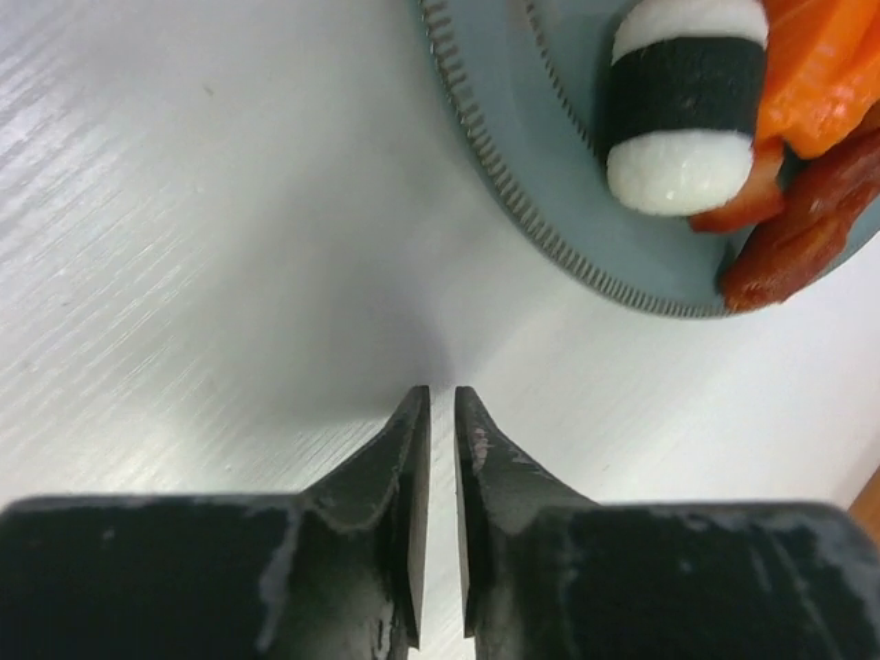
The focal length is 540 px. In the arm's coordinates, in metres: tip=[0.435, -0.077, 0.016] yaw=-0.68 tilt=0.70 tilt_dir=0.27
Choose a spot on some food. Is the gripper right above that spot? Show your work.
Food: pixel (689, 58)
Where the gripper would land: (439, 397)
Gap right in the picture ≈ 0.036 m
Gap up in the picture ≈ 0.082 m
Picture right, in the arm's axes = (cos(yaw), sin(yaw)) = (cos(-0.68), sin(-0.68)) = (0.778, -0.629)
Picture up, in the arm's axes = (-sin(yaw), cos(yaw)) = (0.629, 0.778)
Move = gap right * picture right + gap up * picture up = 0.036 * (0.778, -0.629) + 0.082 * (0.629, 0.778) = (0.080, 0.041) m
Goal = tip + move = (0.435, -0.077) + (0.080, 0.041) = (0.515, -0.036) m
Length of the move = sqrt(0.080^2 + 0.041^2) = 0.090 m
Lined up (within 0.02 m)? 0.090 >= 0.02, so no
